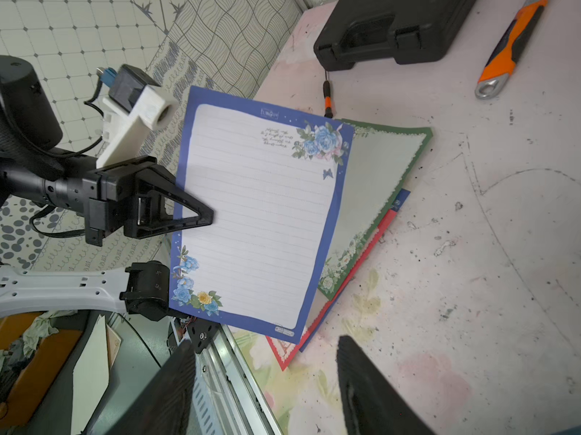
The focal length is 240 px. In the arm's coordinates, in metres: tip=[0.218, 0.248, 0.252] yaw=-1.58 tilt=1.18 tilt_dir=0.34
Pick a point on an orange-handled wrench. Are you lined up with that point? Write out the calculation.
Orange-handled wrench: pixel (506, 53)
Where the gripper would land if it went straight down: (412, 376)
Gap right in the picture ≈ 0.197 m
Gap up in the picture ≈ 0.298 m
Picture right, in the arm's axes = (cos(yaw), sin(yaw)) = (cos(-1.58), sin(-1.58)) = (-0.009, -1.000)
Picture up, in the arm's axes = (-sin(yaw), cos(yaw)) = (1.000, -0.009)
Move = gap right × picture right + gap up × picture up = 0.197 × (-0.009, -1.000) + 0.298 × (1.000, -0.009) = (0.296, -0.200) m
Goal = tip + move = (0.218, 0.248) + (0.296, -0.200) = (0.514, 0.048) m
Length of the move = √(0.296² + (-0.200)²) = 0.357 m
Lined up (within 0.02 m)? 0.357 ≥ 0.02, so no
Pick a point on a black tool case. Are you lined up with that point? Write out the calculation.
Black tool case: pixel (389, 29)
Where the gripper would land if it went straight down: (412, 376)
Gap right in the picture ≈ 0.107 m (measured in the arm's xy plane; from this camera angle, the point appears left of the landing spot)
Gap up in the picture ≈ 0.403 m
Picture right, in the arm's axes = (cos(yaw), sin(yaw)) = (cos(-1.58), sin(-1.58)) = (-0.009, -1.000)
Picture up, in the arm's axes = (-sin(yaw), cos(yaw)) = (1.000, -0.009)
Move = gap right × picture right + gap up × picture up = 0.107 × (-0.009, -1.000) + 0.403 × (1.000, -0.009) = (0.402, -0.111) m
Goal = tip + move = (0.218, 0.248) + (0.402, -0.111) = (0.620, 0.137) m
Length of the move = √(0.402² + (-0.111)²) = 0.417 m
Lined up (within 0.02 m)? 0.417 ≥ 0.02, so no
